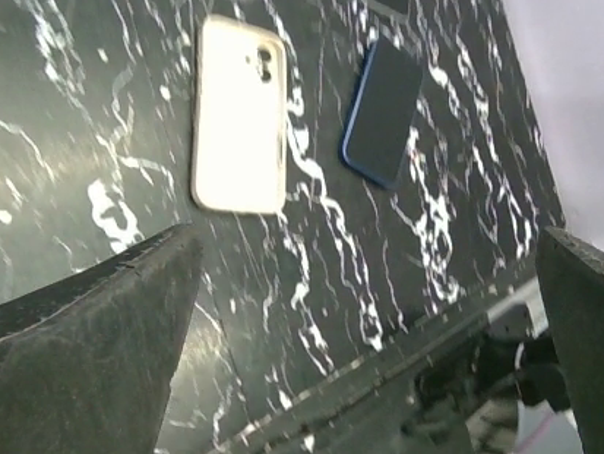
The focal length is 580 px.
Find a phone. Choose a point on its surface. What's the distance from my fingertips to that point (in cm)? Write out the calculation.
Where the fingertips would meet: pixel (368, 241), depth ≈ 14.9 cm
Phone: pixel (237, 163), depth ≈ 44.5 cm
Ahead = object depth - fingertip depth = 44.5 - 14.9 = 29.6 cm
Right of the fingertips ≈ -10.5 cm
Down from the fingertips ≈ -2.5 cm
Total distance = sqrt(ahead^2 + right^2 + down^2) = sqrt(29.6^2 + (-10.5)^2 + (-2.5)^2) = 31.5 cm
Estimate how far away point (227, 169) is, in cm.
43.8
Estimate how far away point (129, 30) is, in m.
0.412
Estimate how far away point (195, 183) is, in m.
0.418
